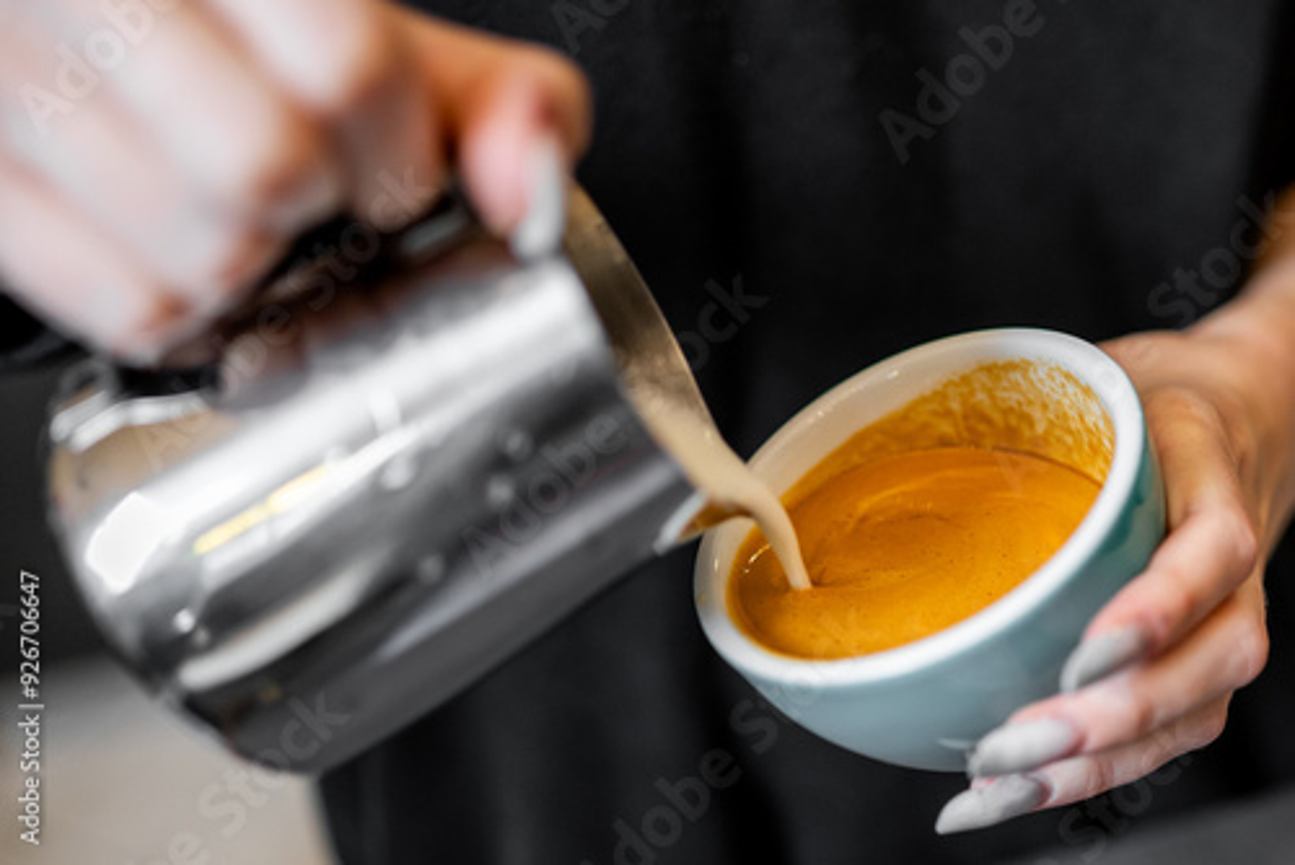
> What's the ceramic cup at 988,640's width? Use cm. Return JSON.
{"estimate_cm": 8.8}
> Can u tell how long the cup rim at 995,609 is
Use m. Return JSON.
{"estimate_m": 0.093}
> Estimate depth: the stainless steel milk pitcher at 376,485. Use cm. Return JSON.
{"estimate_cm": 31.7}
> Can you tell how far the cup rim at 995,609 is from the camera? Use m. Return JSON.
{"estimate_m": 0.354}
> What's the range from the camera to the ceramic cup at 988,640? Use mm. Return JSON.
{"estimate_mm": 351}
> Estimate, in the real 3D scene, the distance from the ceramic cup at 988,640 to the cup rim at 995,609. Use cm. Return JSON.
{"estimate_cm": 0.6}
